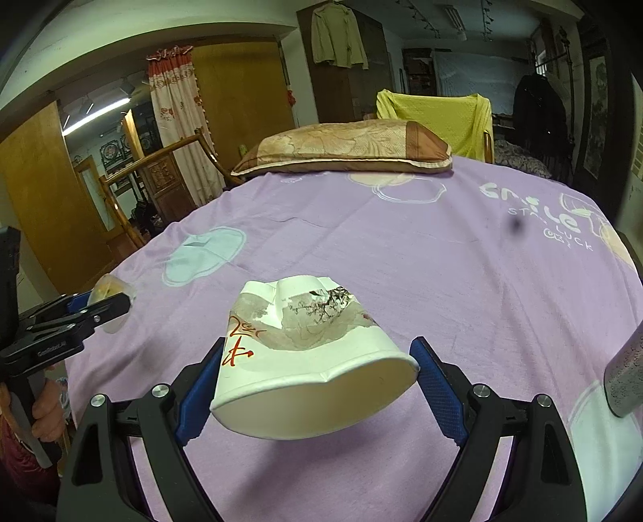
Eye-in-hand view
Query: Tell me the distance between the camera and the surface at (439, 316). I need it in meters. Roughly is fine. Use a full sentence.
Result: Looking through the camera, the surface at (439, 316) is about 0.21m away.
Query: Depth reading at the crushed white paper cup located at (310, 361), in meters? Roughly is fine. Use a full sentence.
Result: The camera sees the crushed white paper cup located at (310, 361) at a depth of 0.09m.
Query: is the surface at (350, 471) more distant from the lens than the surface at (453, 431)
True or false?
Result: true
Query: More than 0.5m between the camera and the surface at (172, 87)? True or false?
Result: true
